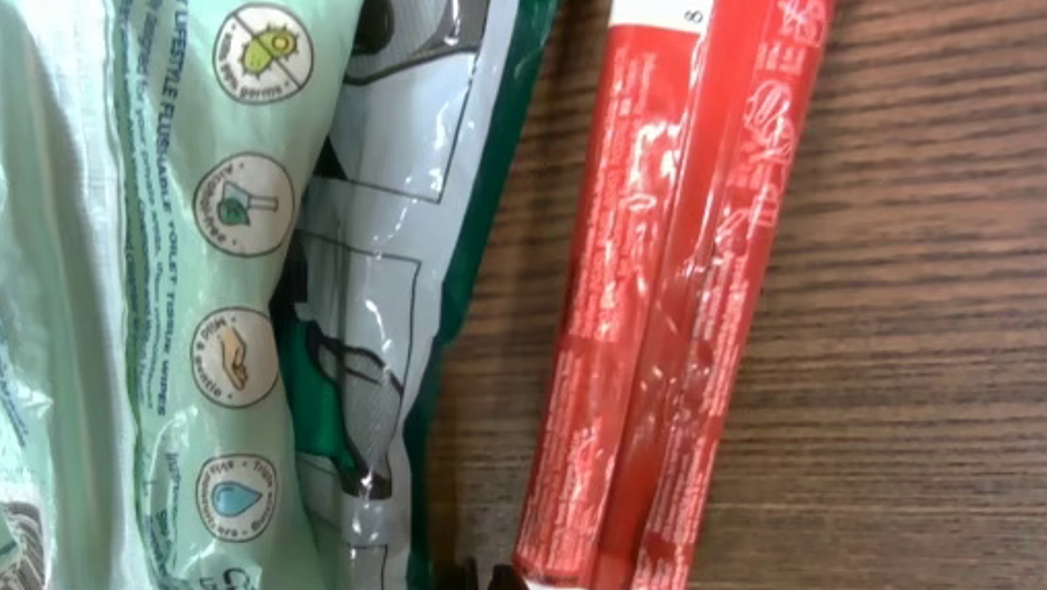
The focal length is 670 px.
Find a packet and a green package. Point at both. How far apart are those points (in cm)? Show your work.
Packet: at (714, 50), depth ≈ 8.7 cm
Green package: at (89, 118), depth ≈ 8.1 cm
Offset in the image plane ≈ 7.9 cm
Depth offset = 8.7 - 8.1 = 0.6 cm
Distance = √(offset in the image plane² + depth offset²) = √(7.9² + 0.6²) = 7.9 cm
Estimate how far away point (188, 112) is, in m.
0.081
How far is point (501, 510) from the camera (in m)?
0.122
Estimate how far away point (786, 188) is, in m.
0.091
